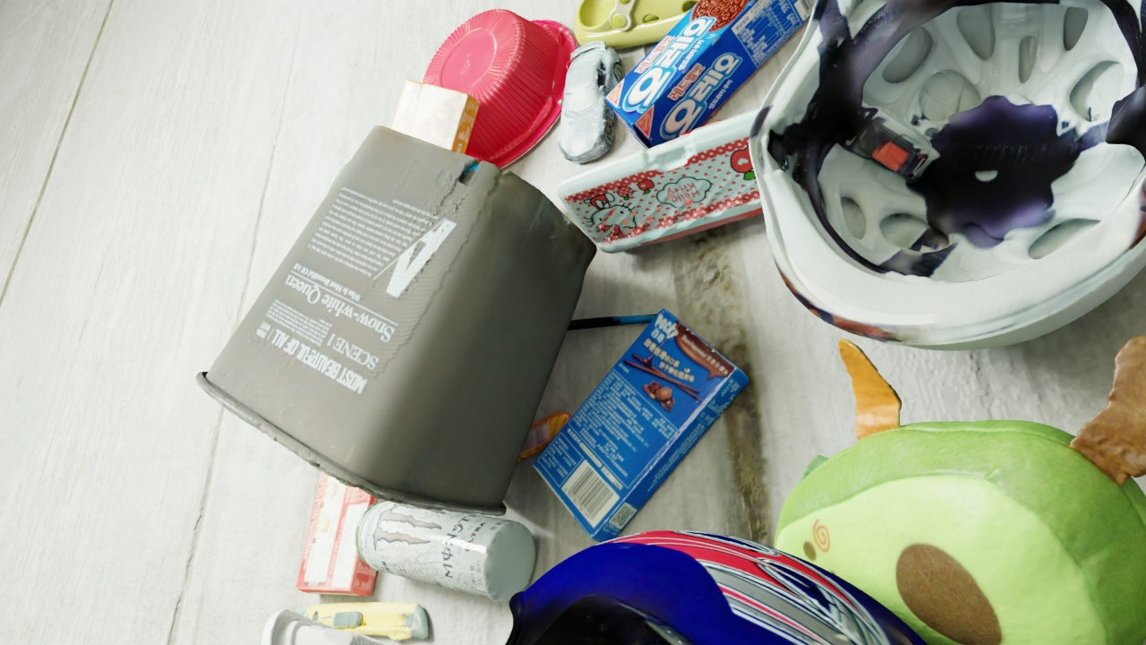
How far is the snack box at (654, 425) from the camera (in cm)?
60.0
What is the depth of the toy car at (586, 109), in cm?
76.6
